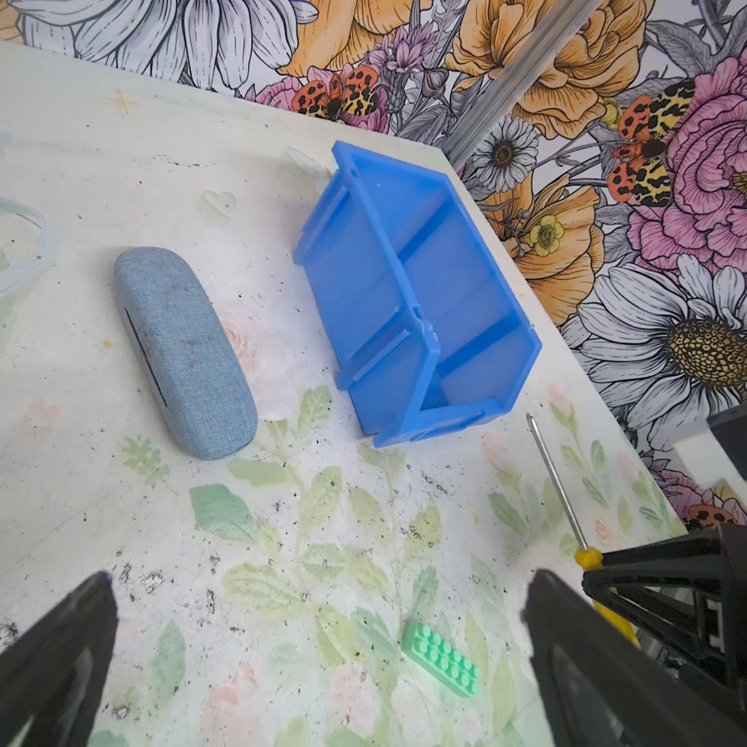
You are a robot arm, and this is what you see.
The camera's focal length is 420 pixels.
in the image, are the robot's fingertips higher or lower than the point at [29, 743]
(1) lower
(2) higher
2
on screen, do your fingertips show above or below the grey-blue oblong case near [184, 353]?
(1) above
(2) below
2
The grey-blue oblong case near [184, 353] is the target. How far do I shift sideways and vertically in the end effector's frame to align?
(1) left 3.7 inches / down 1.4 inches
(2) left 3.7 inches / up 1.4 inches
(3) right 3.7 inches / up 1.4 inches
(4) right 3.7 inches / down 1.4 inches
1
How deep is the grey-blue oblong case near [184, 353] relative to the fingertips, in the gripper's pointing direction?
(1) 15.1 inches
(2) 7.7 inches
2
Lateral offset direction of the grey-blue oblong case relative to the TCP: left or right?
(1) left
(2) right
1
